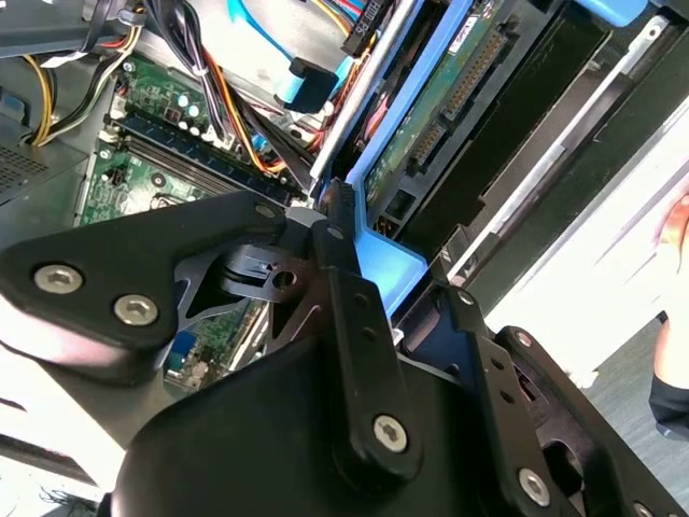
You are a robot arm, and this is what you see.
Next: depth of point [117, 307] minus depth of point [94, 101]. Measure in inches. -10 inches
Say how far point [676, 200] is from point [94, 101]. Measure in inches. 19 inches
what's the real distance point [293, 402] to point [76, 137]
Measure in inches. 14 inches
